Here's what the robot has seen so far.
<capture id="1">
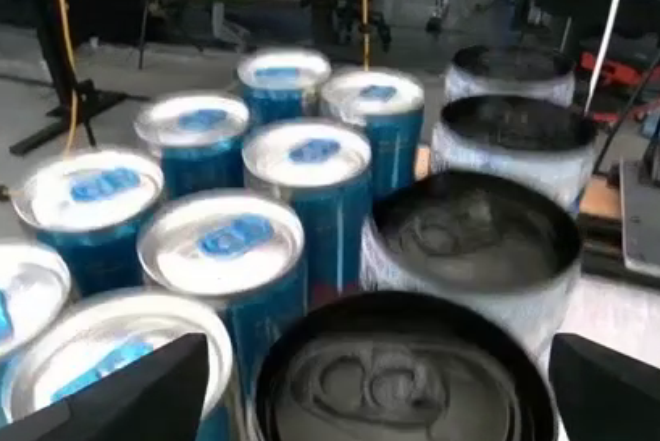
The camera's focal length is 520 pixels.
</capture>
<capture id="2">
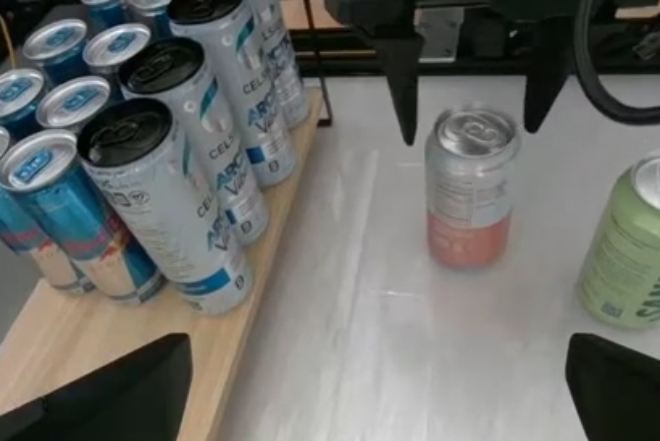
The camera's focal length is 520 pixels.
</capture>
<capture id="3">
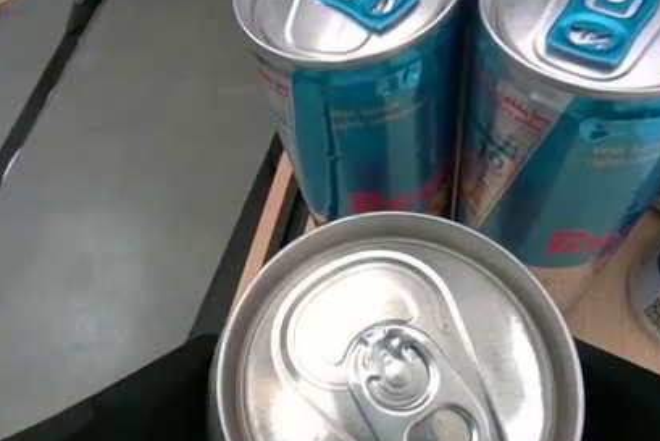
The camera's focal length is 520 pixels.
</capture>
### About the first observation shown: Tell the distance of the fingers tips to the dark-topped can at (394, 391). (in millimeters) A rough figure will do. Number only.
16

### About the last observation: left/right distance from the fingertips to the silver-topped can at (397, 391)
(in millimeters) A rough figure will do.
1 to the right

